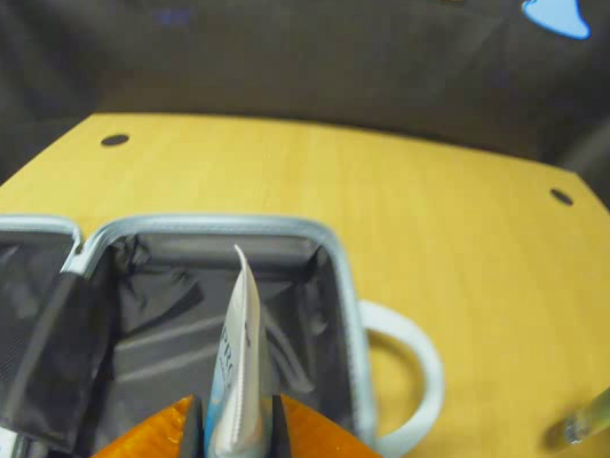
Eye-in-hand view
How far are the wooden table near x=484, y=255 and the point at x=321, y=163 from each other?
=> 28.4 centimetres
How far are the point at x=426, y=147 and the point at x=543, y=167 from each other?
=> 30.5 centimetres
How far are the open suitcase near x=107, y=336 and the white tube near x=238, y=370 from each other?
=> 19.9 centimetres
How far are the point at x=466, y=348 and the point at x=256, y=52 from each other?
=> 58.3 centimetres
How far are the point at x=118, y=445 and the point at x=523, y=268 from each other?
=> 47.5 centimetres
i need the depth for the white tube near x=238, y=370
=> 10.8 centimetres
